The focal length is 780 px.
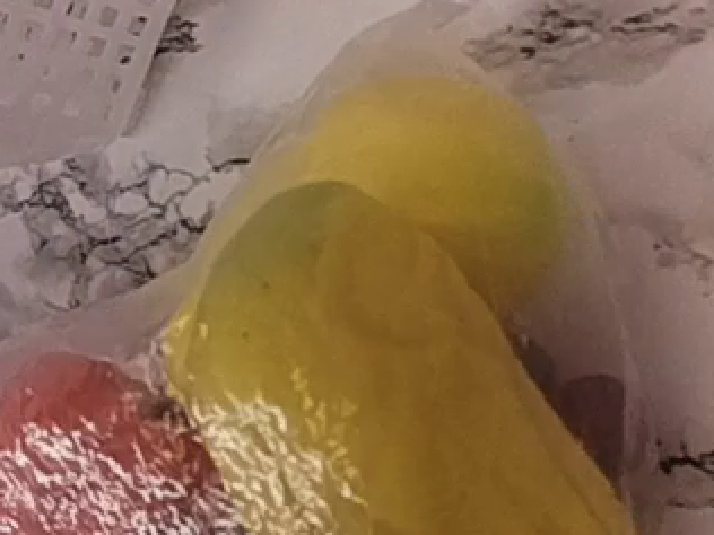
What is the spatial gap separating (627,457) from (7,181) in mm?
299

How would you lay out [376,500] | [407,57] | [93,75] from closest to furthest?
1. [376,500]
2. [407,57]
3. [93,75]

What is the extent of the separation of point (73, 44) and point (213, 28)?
1.93 inches

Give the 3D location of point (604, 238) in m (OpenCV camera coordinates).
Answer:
(0.053, -0.007, 0.161)

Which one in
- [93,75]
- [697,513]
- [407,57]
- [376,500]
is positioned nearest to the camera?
[376,500]

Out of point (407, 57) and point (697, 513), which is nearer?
point (697, 513)

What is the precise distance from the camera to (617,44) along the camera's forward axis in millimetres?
163

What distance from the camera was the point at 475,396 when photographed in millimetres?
99

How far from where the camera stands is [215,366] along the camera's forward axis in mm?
98

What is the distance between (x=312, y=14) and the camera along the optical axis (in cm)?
22.3

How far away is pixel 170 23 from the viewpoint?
267 millimetres

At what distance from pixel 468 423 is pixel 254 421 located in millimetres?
27

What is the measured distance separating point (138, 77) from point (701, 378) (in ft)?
0.668

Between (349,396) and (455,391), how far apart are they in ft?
0.048

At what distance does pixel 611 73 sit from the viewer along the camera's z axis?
0.164 meters

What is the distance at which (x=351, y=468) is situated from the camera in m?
0.090

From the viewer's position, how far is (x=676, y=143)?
0.502 feet

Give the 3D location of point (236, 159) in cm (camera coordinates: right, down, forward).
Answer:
(-3.7, -3.4, 23.7)

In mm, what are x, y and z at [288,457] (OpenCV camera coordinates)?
(-8, 23, 92)

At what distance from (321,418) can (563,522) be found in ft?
0.119

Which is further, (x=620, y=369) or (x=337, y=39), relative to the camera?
(x=337, y=39)

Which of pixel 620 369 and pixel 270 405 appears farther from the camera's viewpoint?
pixel 620 369

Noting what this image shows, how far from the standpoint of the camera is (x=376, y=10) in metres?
0.208
